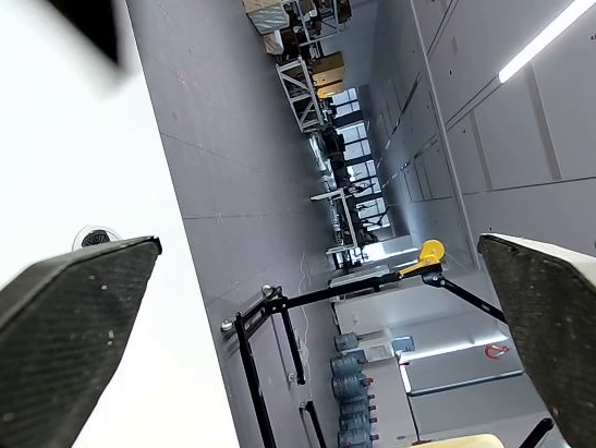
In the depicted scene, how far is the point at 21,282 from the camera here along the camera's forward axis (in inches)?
2.44

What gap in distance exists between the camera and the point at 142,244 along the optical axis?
9.3 centimetres

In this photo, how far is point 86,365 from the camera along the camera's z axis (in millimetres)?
72

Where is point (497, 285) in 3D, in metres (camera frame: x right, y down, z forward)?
(0.056, 0.017, 0.090)

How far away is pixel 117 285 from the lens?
0.261 feet

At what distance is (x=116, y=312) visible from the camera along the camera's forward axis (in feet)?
0.264

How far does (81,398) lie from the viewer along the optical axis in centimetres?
7.0

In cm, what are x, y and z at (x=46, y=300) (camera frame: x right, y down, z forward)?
(-4.4, 1.3, 6.0)

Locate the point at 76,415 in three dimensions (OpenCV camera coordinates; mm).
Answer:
(-45, 39, 70)

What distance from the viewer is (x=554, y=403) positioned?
0.227ft

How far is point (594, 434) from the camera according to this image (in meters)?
0.059

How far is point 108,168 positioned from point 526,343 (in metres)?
0.385

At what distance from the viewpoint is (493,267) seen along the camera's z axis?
9.1 centimetres

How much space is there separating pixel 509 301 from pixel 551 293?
18mm
